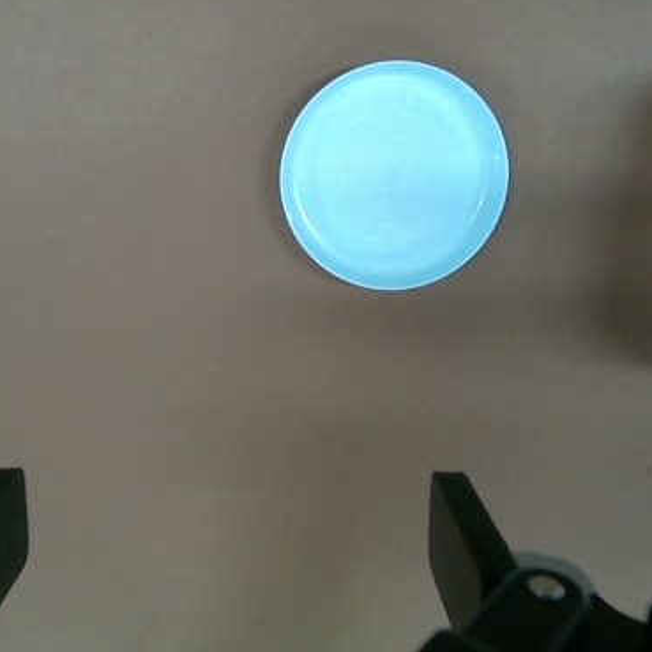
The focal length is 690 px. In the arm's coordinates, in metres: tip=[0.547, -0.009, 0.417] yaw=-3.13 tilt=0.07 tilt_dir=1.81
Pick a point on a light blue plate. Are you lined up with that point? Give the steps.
Light blue plate: pixel (396, 156)
Spot straight below the gripper: (251, 248)
Error right in the picture ~ 0.122 m
Error up in the picture ~ 0.076 m
Picture right, in the arm's axes = (cos(yaw), sin(yaw)) = (cos(-3.13), sin(-3.13)) = (-1.000, -0.012)
Picture up, in the arm's axes = (-sin(yaw), cos(yaw)) = (0.012, -1.000)
Move = error right * picture right + error up * picture up = 0.122 * (-1.000, -0.012) + 0.076 * (0.012, -1.000) = (-0.121, -0.077) m
Goal = tip + move = (0.547, -0.009) + (-0.121, -0.077) = (0.426, -0.086) m
Length of the move = sqrt((-0.121)**2 + (-0.077)**2) = 0.143 m
Lined up (within 0.02 m)? 0.143 >= 0.02, so no
